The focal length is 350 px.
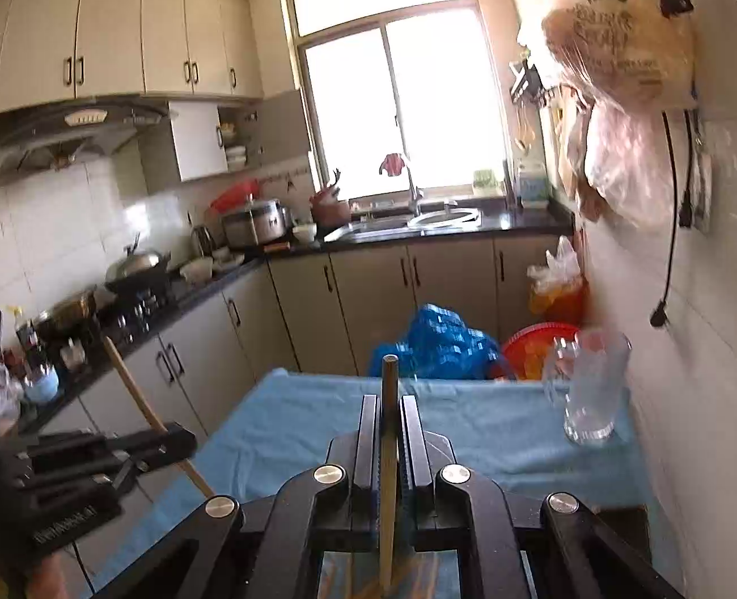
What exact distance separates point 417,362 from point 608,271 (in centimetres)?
62.2

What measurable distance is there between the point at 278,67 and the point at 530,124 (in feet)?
5.003

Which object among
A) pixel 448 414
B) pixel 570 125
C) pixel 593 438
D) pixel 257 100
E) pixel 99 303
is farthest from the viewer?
pixel 257 100

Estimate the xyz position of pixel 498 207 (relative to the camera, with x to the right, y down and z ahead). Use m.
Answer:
(0.678, -0.487, 1.698)

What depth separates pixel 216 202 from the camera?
190.7 centimetres

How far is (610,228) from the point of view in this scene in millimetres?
770

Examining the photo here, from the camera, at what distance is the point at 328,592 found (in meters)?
0.280

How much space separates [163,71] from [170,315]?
3.706 ft

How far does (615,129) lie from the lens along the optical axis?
0.438 metres

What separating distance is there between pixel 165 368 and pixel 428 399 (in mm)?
986

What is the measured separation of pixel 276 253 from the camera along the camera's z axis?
1.668m

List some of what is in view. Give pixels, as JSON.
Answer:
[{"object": "clear glass jar", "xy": [591, 394]}]

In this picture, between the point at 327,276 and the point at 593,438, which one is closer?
the point at 593,438

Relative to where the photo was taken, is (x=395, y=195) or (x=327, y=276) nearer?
(x=327, y=276)

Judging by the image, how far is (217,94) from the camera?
1513mm

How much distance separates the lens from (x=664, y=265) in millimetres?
478

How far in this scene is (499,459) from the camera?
41.8cm

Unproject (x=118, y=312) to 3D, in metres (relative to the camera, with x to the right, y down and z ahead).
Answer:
(-0.987, 0.040, 1.115)
